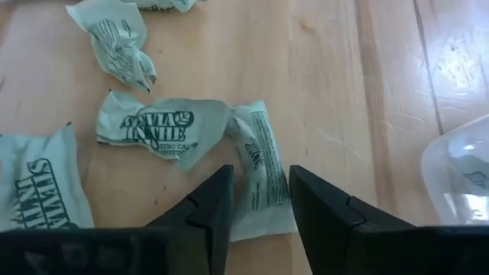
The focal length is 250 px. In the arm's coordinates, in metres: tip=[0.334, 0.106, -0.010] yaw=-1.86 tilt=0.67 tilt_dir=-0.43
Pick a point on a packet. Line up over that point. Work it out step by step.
Packet: pixel (109, 18)
Going straight down, the gripper lands at: (267, 178)
Gap right in the image ≈ -0.071 m
Gap up in the image ≈ 0.067 m
Image right, in the arm's axes = (cos(yaw), sin(yaw)) = (cos(-1.86), sin(-1.86)) = (-0.285, -0.958)
Image up, in the arm's axes = (-sin(yaw), cos(yaw)) = (0.958, -0.285)
Move = gap right * image right + gap up * image up = -0.071 * (-0.285, -0.958) + 0.067 * (0.958, -0.285) = (0.084, 0.049) m
Goal = tip + move = (0.334, 0.106) + (0.084, 0.049) = (0.418, 0.155) m
Distance to move = sqrt(0.084^2 + 0.049^2) = 0.097 m
Already lined up (within 0.02 m)? 0.097 >= 0.02, so no
